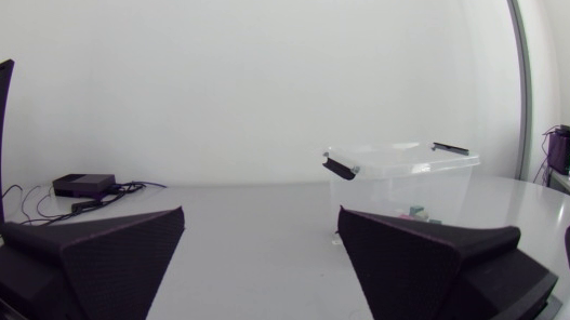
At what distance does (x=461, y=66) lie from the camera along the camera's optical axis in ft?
2.642

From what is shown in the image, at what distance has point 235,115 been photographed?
0.754 m

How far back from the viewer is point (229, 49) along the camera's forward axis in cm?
70.6

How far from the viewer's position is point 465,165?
1.068ft

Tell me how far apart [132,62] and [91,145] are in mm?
354

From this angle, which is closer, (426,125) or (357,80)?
(357,80)

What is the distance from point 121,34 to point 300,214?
83.9cm

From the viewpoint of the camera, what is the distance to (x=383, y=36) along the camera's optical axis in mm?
747

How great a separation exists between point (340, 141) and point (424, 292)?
77.9cm

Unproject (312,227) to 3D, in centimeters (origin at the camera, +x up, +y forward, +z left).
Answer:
(-14.6, 51.6, -6.0)

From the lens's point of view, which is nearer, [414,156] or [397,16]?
[414,156]

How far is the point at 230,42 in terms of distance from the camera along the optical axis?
27.63 inches

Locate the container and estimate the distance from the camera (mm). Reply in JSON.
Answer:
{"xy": [406, 175], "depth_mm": 298}

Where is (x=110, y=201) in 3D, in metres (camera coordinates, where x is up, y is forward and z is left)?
(-0.131, 0.591, 0.514)

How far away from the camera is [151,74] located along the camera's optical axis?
2.266 feet

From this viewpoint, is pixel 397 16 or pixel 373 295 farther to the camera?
pixel 397 16

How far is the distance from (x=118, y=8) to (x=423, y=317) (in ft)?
3.410

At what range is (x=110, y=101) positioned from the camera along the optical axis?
0.688 metres
